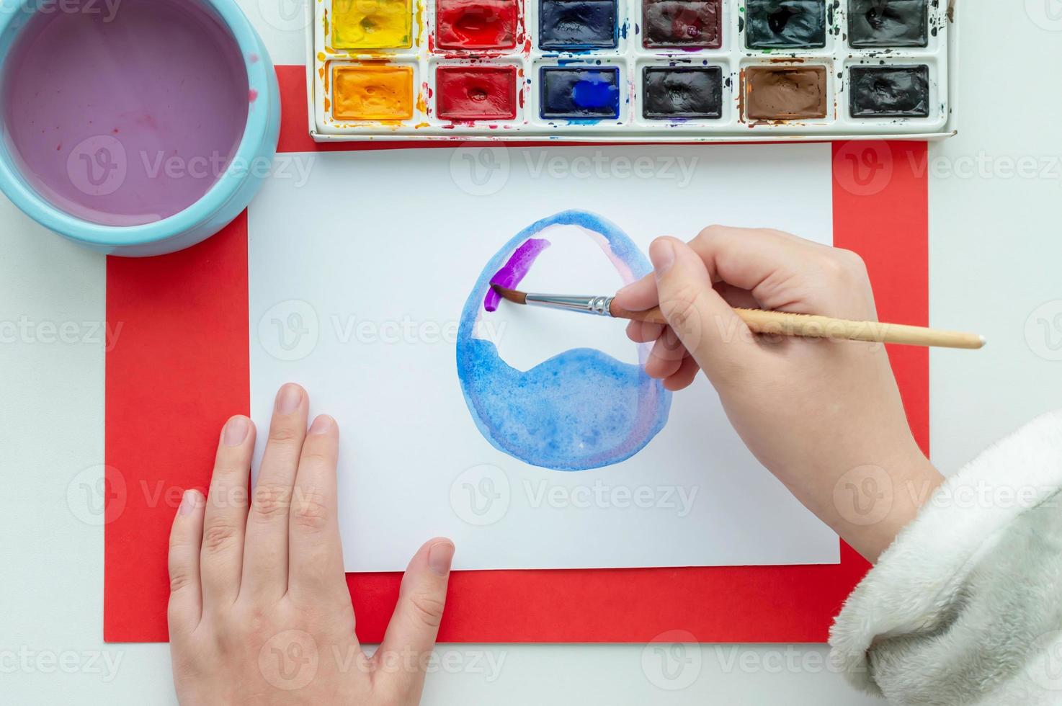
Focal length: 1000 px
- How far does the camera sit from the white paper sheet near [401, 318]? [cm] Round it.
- 37 centimetres
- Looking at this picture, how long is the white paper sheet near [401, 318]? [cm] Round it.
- 24 centimetres
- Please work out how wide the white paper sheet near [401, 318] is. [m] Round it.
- 0.17 metres
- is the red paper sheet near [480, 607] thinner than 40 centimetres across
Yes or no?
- yes
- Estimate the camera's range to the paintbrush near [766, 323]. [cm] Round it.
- 31 centimetres
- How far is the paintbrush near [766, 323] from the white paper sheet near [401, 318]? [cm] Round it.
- 14 centimetres
